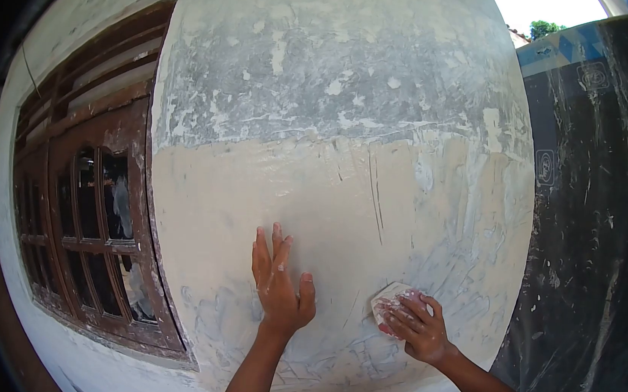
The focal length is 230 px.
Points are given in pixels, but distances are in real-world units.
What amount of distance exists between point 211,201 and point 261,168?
0.105 metres

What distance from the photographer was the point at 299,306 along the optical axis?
311mm

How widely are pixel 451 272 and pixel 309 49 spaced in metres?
0.524

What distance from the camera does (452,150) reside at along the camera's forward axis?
1.294ft

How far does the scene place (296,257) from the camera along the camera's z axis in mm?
394

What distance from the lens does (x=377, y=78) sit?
1.226 feet

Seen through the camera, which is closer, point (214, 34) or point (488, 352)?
point (214, 34)

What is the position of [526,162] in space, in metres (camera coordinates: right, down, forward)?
(0.542, -0.096, 0.407)

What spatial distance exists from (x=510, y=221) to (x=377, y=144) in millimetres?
398

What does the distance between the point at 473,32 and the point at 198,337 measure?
38.23 inches

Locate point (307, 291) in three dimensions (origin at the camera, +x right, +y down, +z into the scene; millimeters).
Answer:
(-11, 137, 315)

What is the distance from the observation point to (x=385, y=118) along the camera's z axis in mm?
381

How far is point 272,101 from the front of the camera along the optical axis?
1.199ft

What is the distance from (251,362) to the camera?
0.976 ft

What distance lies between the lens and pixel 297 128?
14.71 inches

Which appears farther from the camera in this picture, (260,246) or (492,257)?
(492,257)

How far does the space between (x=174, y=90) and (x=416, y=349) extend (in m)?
0.628

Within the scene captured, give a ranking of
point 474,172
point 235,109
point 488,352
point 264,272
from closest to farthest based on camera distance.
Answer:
1. point 264,272
2. point 235,109
3. point 474,172
4. point 488,352

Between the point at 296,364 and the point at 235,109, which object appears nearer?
the point at 235,109

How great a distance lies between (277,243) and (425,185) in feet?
0.928

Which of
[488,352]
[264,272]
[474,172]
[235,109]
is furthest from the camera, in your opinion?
[488,352]

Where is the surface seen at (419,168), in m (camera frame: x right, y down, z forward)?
(0.191, -0.051, 0.393)

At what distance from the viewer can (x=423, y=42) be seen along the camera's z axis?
371 mm
